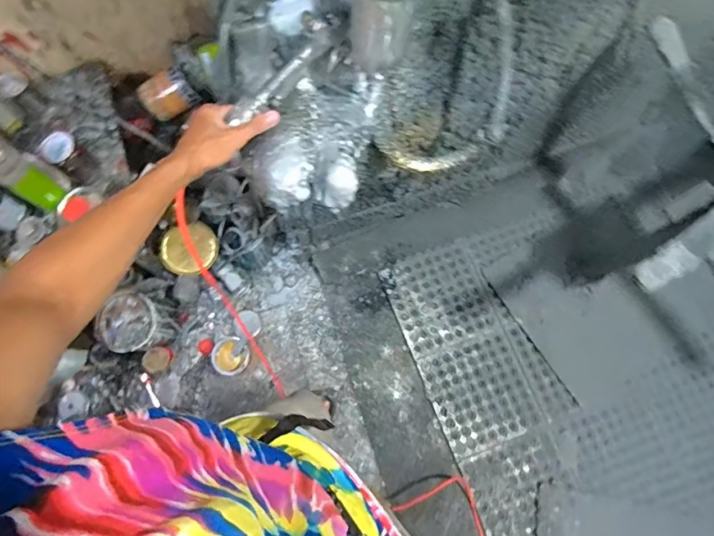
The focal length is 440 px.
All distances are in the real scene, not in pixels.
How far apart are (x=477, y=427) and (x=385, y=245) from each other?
0.63 m

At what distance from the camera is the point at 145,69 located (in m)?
1.16

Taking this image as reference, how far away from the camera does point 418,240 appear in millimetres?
1532

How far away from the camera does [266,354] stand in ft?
4.70

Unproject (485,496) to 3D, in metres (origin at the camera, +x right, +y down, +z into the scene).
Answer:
(0.364, 0.656, 1.332)

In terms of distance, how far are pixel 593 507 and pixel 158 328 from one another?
1.35 metres

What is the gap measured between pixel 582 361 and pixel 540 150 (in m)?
0.69

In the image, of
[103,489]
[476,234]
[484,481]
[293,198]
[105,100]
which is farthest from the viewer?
[476,234]

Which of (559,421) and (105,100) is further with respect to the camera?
(559,421)

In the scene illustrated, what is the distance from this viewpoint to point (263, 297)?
148.7 cm

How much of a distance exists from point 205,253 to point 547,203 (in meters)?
1.15

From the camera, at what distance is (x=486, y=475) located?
1.35 m

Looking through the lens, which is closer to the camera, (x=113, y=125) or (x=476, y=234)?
(x=113, y=125)

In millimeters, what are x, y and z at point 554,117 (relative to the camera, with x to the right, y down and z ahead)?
(550, -424, 1272)

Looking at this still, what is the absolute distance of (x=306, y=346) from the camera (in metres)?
1.45

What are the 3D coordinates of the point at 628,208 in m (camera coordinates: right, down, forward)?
(0.946, -0.212, 1.612)

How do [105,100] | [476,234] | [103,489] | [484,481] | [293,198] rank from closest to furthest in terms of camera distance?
[103,489], [293,198], [105,100], [484,481], [476,234]

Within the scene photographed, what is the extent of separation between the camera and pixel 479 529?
4.269 feet

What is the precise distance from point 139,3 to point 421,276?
1.10 m

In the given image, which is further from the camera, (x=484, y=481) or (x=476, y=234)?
(x=476, y=234)

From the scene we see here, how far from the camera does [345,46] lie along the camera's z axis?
0.59 meters

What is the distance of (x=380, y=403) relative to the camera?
1410 mm

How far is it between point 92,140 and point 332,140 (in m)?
0.70
